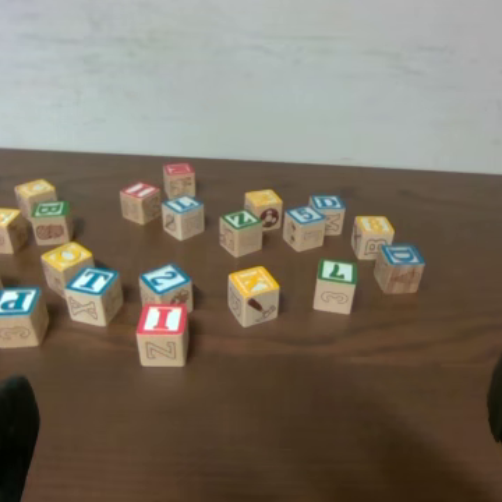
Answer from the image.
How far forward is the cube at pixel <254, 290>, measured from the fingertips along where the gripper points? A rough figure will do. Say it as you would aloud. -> eight inches
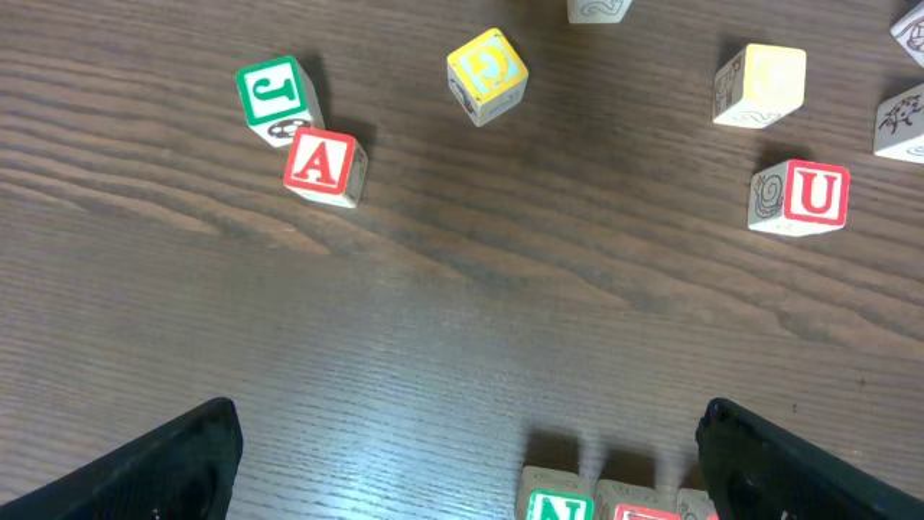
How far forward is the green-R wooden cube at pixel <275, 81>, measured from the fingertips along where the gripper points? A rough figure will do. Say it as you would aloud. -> seven inches
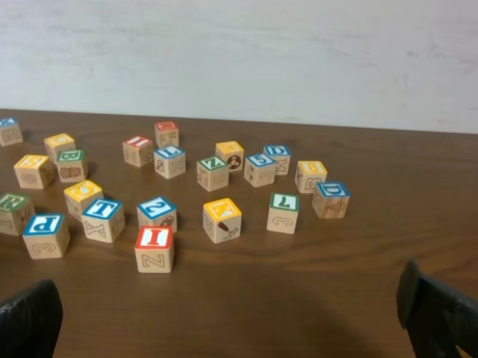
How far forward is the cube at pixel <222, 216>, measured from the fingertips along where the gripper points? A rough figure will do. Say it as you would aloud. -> eight inches
